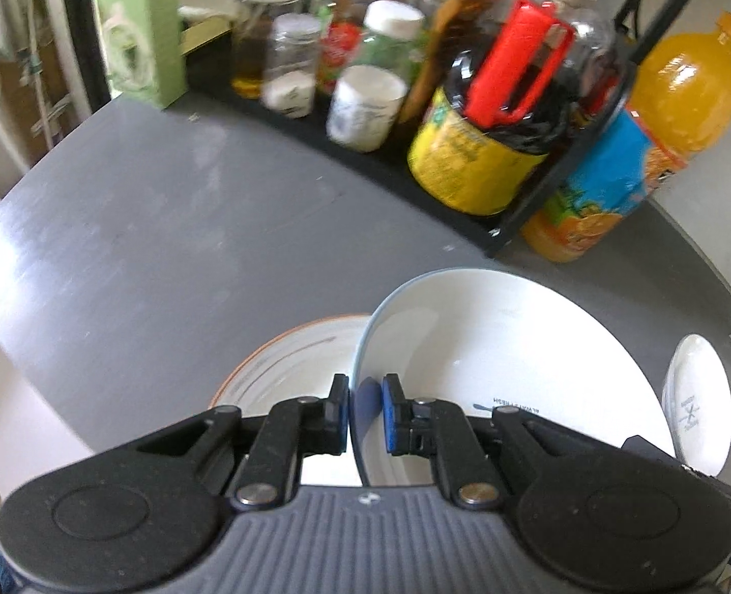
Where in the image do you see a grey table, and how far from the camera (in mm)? (143,238), 252 mm
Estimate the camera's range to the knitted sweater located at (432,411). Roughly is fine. Not in this picture.
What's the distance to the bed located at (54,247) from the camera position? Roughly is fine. Not in the image.
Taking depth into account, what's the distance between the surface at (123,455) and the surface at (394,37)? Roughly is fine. ~287 mm.
